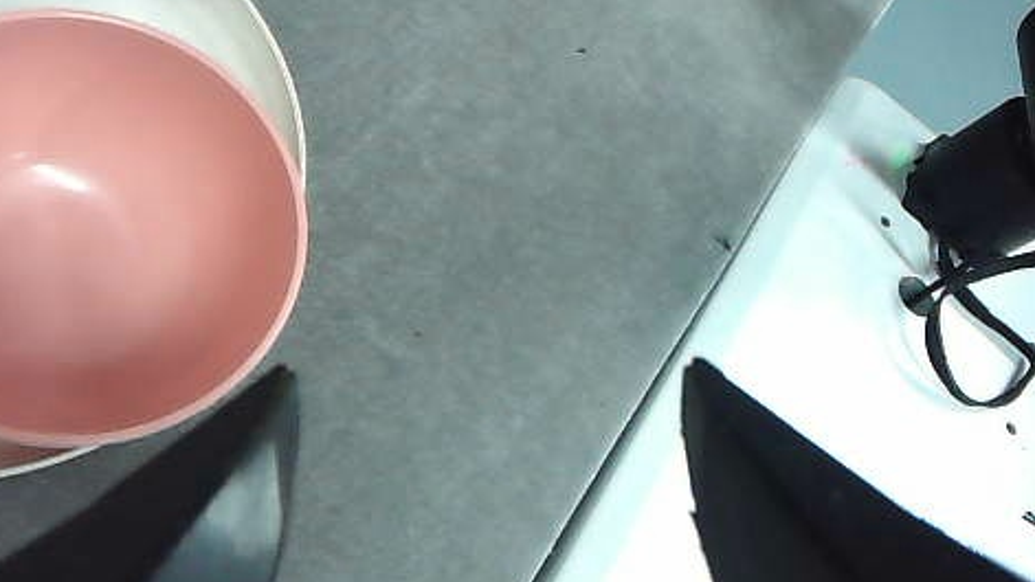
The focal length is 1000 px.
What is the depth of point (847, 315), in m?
0.44
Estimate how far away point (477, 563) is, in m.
0.33
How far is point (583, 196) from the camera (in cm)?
41.5
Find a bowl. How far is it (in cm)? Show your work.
Location: (60, 227)
Edges: (61, 12), (61, 446)
Apparent size = 446 - 12 = 434 px
Actual size ≈ 11.9 cm
Distance = focal length × actual size / apparent size = 1000 × 11.9 / 434 = 27.4 cm
